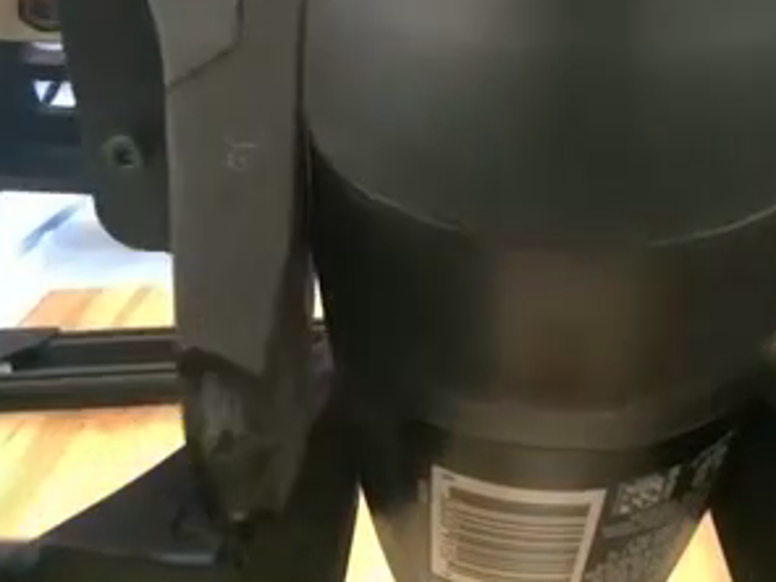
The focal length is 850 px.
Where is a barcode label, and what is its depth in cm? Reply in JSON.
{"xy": [507, 533], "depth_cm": 8.1}
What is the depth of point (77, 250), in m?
3.092
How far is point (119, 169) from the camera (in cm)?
11.3
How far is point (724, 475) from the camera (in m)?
0.090
